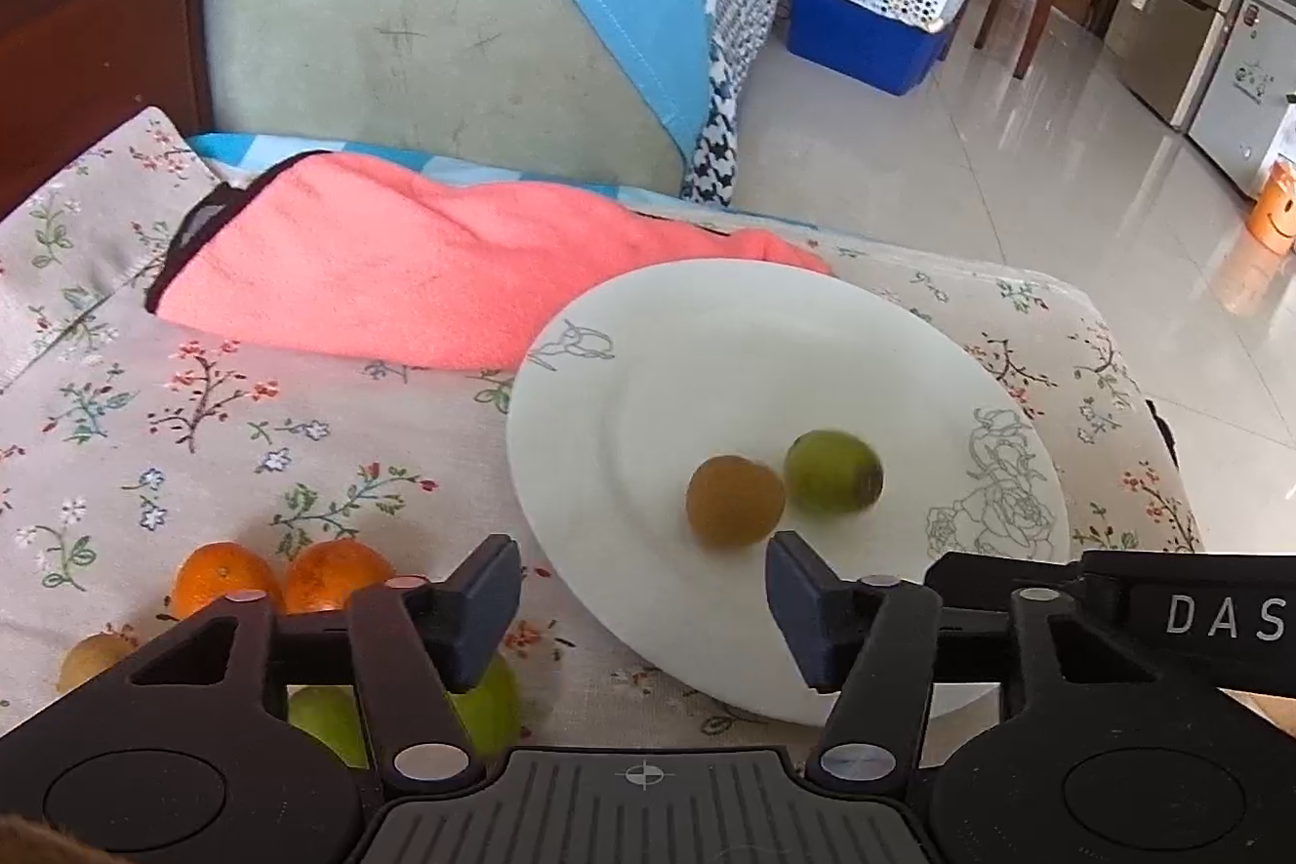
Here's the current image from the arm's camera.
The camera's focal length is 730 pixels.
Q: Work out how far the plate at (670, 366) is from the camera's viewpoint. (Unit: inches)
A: 10.8 inches or so.
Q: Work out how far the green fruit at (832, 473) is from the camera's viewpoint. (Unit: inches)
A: 9.0 inches or so.
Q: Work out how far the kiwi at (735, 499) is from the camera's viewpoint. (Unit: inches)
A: 8.4 inches or so.
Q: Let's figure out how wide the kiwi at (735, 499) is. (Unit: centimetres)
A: I'd estimate 3.1 centimetres.
